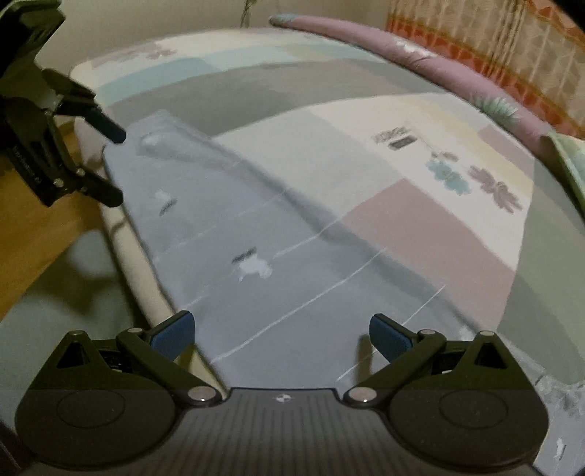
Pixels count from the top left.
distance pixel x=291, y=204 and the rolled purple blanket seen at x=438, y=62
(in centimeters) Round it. 92 centimeters or so.
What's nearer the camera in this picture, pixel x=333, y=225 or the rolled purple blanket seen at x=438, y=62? It looks like pixel x=333, y=225 is nearer.
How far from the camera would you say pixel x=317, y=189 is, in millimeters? 248 millimeters or so.
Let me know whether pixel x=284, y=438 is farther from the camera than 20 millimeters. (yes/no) Yes
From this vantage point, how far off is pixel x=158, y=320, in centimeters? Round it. It's 16 centimeters away.
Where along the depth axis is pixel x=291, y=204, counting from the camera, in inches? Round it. Close to 9 inches.
